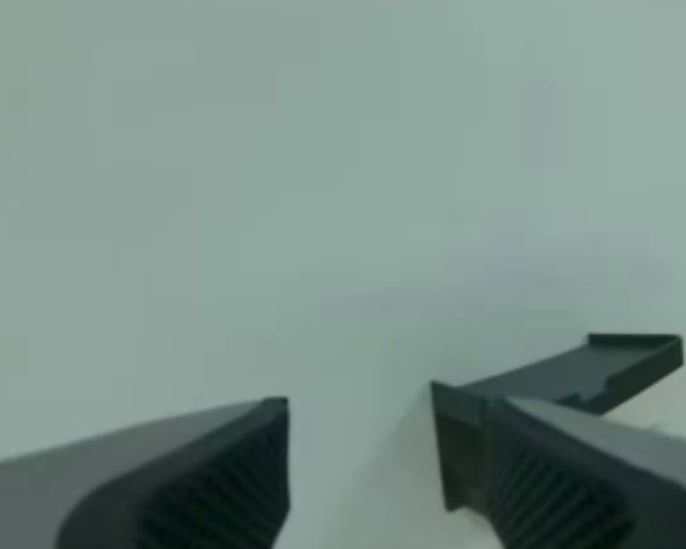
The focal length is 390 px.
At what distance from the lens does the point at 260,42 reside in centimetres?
24.2

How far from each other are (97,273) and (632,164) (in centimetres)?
51.3

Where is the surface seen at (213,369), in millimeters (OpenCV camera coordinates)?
(-73, 54, 222)

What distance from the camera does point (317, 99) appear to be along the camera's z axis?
25.2cm

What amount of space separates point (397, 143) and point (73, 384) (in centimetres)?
25.3

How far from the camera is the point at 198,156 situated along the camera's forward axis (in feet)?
0.744

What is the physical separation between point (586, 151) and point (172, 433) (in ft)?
1.358

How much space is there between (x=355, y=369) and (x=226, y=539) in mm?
173

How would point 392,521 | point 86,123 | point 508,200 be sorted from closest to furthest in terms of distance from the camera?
point 86,123
point 392,521
point 508,200

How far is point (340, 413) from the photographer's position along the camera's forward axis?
242 millimetres

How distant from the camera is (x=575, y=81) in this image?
0.347 meters

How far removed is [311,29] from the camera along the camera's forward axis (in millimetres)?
255

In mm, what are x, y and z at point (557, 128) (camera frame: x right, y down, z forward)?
(209, -140, 326)

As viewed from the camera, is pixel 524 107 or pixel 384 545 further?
pixel 524 107

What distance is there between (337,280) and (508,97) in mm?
233

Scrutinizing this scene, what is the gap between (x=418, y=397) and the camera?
0.258 m

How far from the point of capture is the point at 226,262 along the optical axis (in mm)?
228

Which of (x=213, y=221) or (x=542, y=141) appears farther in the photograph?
(x=542, y=141)

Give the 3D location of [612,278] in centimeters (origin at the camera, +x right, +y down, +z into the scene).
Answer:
(26.2, 1.1, 33.1)

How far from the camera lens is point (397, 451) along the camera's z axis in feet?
0.823

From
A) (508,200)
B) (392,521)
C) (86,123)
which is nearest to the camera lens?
(86,123)

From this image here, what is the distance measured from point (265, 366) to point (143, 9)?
247 mm
